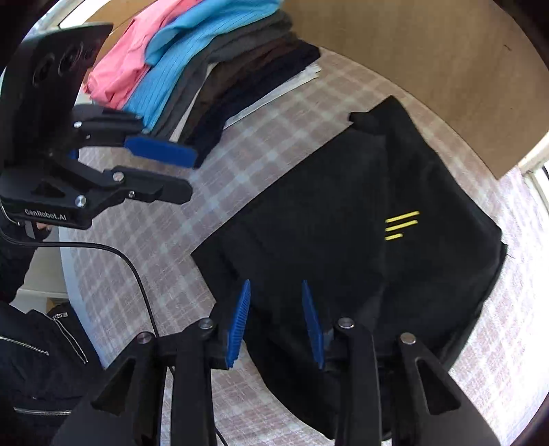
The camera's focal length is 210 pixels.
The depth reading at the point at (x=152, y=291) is 20 cm.
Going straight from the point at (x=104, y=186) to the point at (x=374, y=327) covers 24 cm.
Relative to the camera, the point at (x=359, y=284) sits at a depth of 16 cm.
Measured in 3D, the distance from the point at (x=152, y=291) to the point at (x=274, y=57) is 31 cm.
